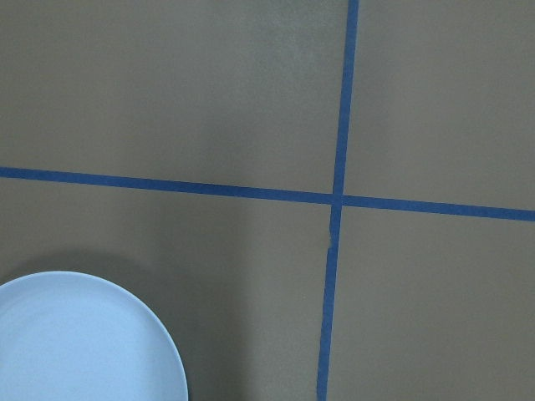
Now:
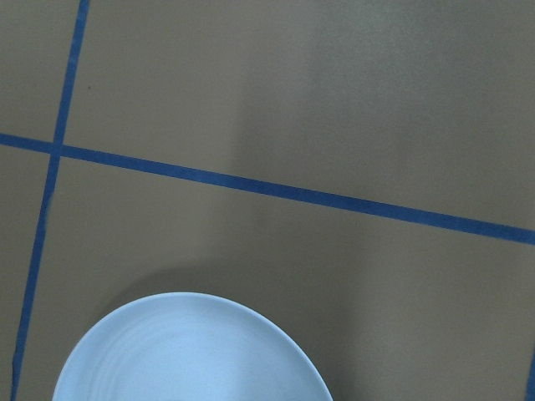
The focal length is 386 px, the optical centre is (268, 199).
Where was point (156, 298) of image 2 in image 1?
[22, 281]
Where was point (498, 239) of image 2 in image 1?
[293, 202]
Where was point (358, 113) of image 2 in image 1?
[181, 115]
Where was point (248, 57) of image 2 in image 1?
[89, 75]
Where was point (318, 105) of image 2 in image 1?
[149, 111]
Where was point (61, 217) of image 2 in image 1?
out of view
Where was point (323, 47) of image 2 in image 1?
[149, 64]
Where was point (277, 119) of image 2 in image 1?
[117, 124]
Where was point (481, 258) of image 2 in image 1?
[282, 218]
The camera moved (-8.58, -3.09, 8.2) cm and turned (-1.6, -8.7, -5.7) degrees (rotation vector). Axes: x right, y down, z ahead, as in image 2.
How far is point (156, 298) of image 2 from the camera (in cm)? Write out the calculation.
Same point in image 1: (22, 281)
Lens distortion: small
With the camera's turn undone = (22, 281) rotated by (1.6, 8.7, 5.7) degrees = (93, 244)
Disparity in x = 93 - 156 = -63 px
Pixels from centre = 93 - 268 = -175 px
Depth = (focal length * move right - pixels from centre * move ahead) / disparity = (386 * (-8.58) - (-175) * 8.2) / (-63) = (-3311.88 - (-1435)) / (-63) = -1876.88 / (-63) = 29.8 cm
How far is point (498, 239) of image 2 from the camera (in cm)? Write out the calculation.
Same point in image 1: (293, 202)
Lens distortion: small
With the camera's turn undone = (293, 202) rotated by (1.6, 8.7, 5.7) degrees = (353, 197)
Disparity in x = 353 - 498 = -145 px
Pixels from centre = 353 - 268 = 85 px
Depth = (focal length * move right - pixels from centre * move ahead) / disparity = (386 * (-8.58) - 85 * 8.2) / (-145) = (-3311.88 - 697) / (-145) = -4008.88 / (-145) = 27.6 cm
